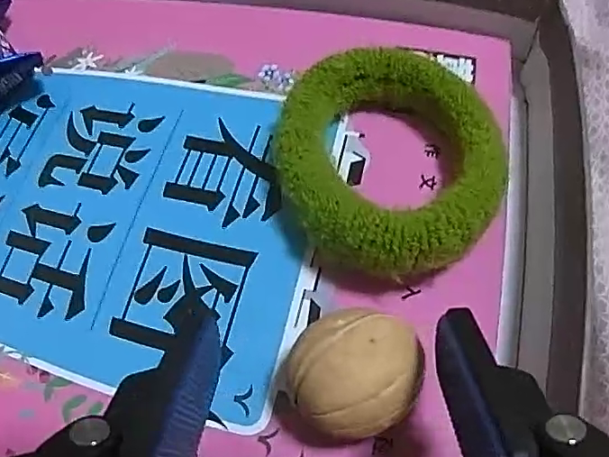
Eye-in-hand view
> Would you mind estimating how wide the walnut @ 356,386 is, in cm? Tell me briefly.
Probably around 3 centimeters.
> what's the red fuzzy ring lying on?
the ring is green, and it's on a pink and blue printed cover
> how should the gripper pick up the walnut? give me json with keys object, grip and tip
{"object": "walnut", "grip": "close on both sides with light, even pressure", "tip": "it's round and can roll, so center it before lifting"}
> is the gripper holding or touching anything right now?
the fingers are on either side of a walnut, but they don't look closed on it yet.
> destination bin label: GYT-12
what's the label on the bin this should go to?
GYT-12
